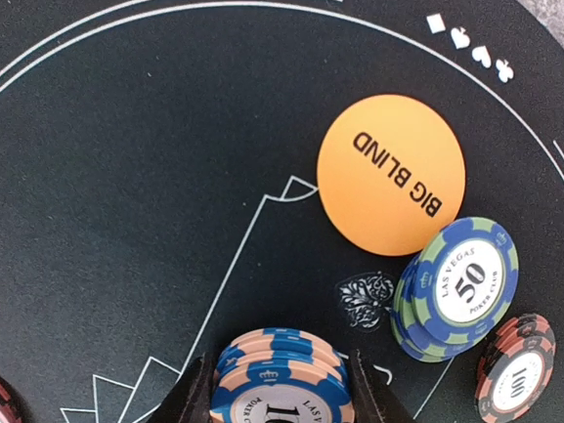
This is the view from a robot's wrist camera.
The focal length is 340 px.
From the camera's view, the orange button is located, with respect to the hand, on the right.
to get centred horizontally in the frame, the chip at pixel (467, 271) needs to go left.
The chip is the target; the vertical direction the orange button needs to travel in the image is down.
